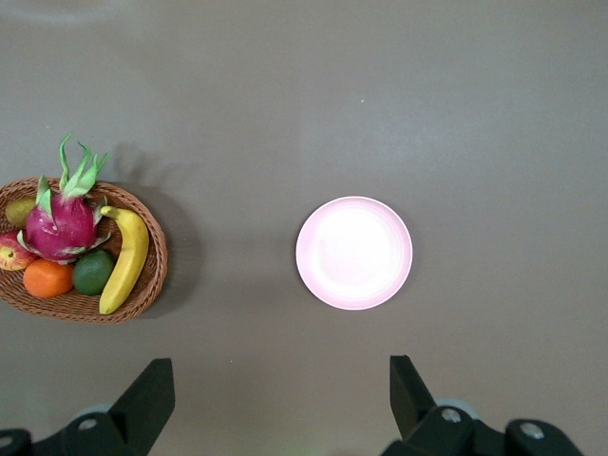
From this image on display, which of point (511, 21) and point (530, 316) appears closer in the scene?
point (511, 21)

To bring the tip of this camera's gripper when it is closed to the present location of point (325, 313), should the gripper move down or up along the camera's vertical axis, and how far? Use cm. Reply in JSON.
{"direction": "down", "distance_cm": 9.1}

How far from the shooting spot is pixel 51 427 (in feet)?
2.413

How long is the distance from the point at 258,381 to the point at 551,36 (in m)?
0.769

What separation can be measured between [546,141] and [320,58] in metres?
0.395

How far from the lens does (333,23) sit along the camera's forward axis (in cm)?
59.7

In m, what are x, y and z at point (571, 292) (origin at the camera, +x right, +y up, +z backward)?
(0.455, -0.107, -0.625)

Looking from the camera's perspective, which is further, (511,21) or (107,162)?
(107,162)

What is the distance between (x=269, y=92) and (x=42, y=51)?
1.342 ft

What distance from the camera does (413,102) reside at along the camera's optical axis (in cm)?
60.4

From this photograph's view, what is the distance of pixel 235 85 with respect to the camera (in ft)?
2.040

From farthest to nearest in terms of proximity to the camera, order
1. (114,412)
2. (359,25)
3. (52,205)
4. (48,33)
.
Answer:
1. (48,33)
2. (359,25)
3. (52,205)
4. (114,412)

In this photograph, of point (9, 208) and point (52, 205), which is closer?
point (52, 205)

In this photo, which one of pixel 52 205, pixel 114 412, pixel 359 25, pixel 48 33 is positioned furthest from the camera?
pixel 48 33

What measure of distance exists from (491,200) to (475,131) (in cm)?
11.9

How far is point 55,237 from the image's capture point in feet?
1.830

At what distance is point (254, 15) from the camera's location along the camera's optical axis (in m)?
0.604

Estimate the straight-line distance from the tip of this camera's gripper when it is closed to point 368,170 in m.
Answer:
0.501

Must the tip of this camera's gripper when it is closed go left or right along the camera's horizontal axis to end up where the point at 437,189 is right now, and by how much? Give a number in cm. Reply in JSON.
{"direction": "right", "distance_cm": 23.2}

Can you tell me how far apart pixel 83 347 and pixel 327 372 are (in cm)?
47.6

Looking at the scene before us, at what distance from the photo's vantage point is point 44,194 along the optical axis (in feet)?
1.734

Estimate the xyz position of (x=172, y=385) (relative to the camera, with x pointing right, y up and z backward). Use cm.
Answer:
(-5.4, -6.3, -14.8)

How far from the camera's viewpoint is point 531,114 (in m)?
0.592

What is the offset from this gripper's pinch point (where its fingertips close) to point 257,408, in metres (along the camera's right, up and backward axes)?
(-0.082, -0.283, -0.535)

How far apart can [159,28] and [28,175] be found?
0.357 meters

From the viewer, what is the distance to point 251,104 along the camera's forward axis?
624 mm

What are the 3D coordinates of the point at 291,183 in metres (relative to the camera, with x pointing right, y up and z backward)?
(-0.026, 0.079, -0.637)
